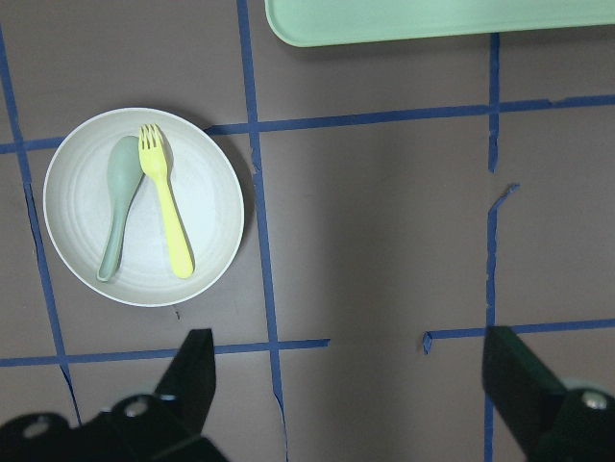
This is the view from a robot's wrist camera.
In this image, the depth of the surface at (102, 209) is roughly 46.8 cm.
In this image, the depth of the surface at (494, 309) is roughly 49.0 cm.
In this image, the depth of the surface at (510, 196) is roughly 46.2 cm.
In this image, the depth of the surface at (294, 212) is roughly 46.8 cm.
In this image, the depth of the surface at (300, 266) is roughly 48.1 cm.
In this image, the depth of the surface at (459, 323) is roughly 49.4 cm.
In the real scene, the surface at (494, 309) and the surface at (510, 196) are separated by 12.4 cm, point to point.
